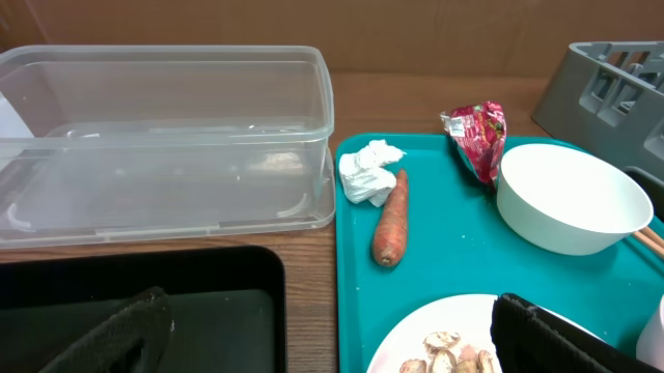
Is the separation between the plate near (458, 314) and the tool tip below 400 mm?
Yes

